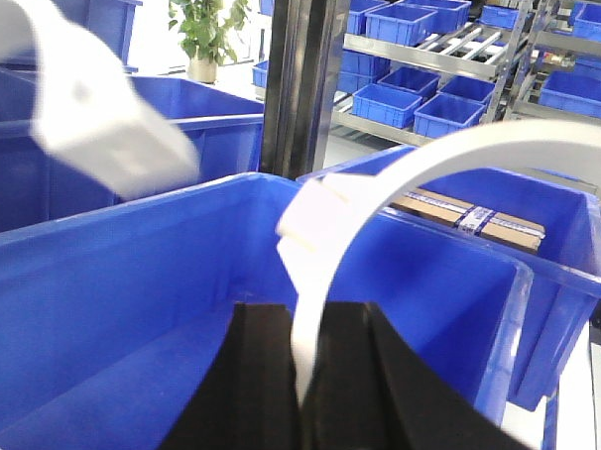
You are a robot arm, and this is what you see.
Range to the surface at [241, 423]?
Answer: ~0.078 meters.
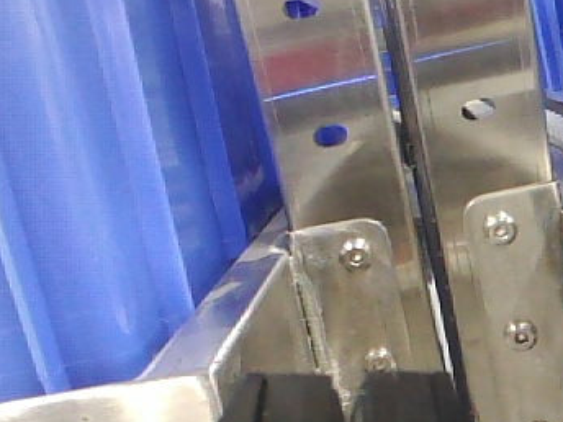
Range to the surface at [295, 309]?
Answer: ~0.331 meters.
